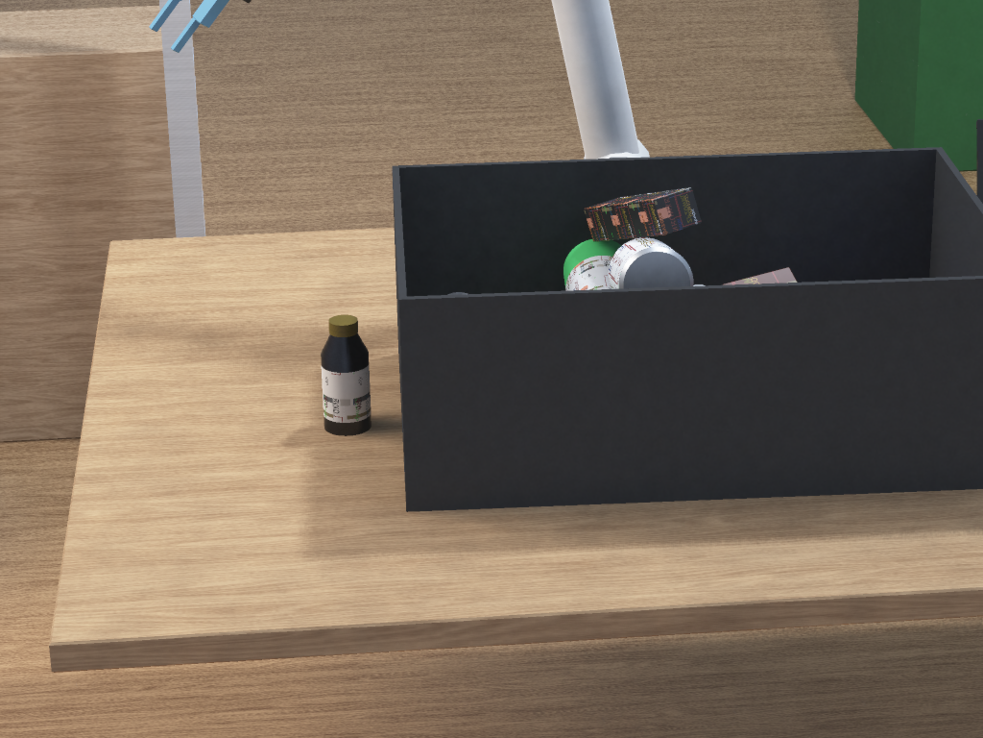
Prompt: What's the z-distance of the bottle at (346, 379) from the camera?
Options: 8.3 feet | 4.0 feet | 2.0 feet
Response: 8.3 feet

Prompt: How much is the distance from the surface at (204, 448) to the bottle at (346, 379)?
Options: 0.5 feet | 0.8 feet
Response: 0.5 feet

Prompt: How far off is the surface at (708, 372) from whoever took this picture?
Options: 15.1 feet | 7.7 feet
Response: 7.7 feet

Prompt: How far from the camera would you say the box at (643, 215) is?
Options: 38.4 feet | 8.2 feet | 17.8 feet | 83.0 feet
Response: 8.2 feet

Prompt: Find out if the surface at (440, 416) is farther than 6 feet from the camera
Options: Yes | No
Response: Yes

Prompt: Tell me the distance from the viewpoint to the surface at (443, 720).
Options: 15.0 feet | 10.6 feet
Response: 10.6 feet

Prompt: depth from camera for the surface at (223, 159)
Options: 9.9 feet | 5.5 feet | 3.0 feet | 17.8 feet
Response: 17.8 feet

